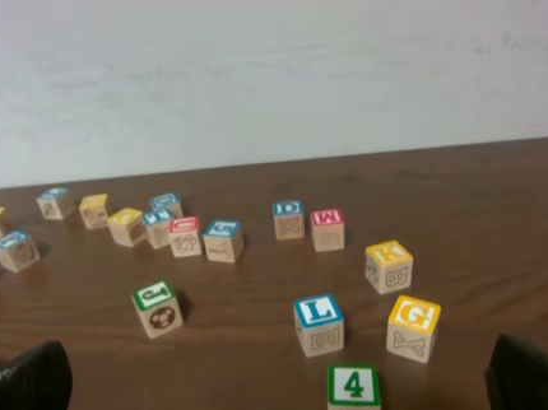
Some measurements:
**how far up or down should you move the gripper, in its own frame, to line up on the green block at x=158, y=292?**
Down 11.8 centimetres.

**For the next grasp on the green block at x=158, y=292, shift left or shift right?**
Left.

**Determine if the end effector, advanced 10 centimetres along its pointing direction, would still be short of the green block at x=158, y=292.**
Yes.

